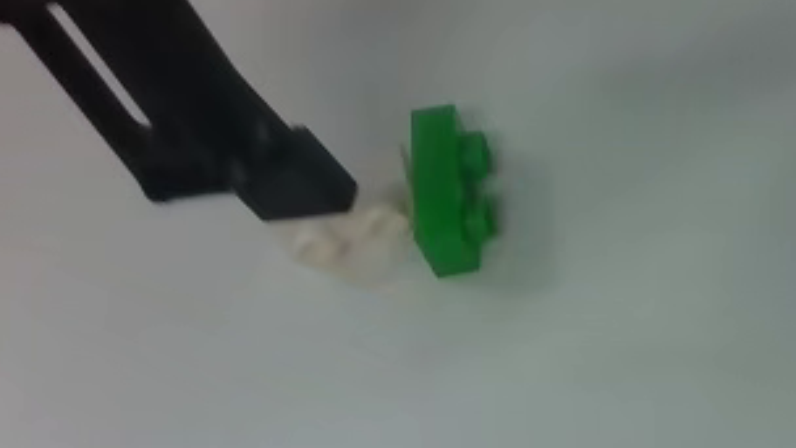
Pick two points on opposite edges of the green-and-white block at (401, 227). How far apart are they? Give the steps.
True size ≈ 4.1 cm
Edge pixels: (341, 277), (492, 155)
Apparent size = sqrt((492 - 341)^2 + (277 - 155)^2) = 194 px
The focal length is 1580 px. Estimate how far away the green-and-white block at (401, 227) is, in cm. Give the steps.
Distance from the camera = focal length * true size / apparent size = 1580 * 4.1 / 194 = 33.4 cm
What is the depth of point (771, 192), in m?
0.315
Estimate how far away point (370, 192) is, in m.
0.333
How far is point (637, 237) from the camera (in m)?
0.318
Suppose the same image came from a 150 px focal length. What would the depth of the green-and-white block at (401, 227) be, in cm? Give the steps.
Distance from the camera = focal length * true size / apparent size = 150 * 4.1 / 194 = 3.2 cm
